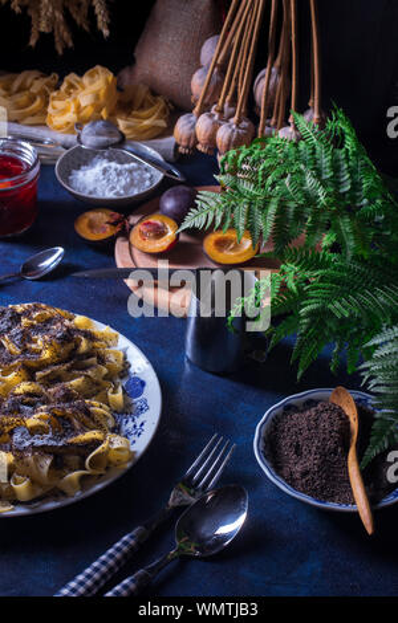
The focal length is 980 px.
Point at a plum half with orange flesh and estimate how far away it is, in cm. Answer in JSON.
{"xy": [230, 247], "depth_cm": 95.1}
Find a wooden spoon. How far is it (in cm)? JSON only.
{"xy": [353, 457], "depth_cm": 71.1}
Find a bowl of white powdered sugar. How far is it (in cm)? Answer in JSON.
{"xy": [108, 175], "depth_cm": 101.8}
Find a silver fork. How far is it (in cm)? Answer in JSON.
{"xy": [141, 533], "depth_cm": 69.9}
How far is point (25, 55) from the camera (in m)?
1.238
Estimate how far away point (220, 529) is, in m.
0.711
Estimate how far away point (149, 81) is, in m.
1.158
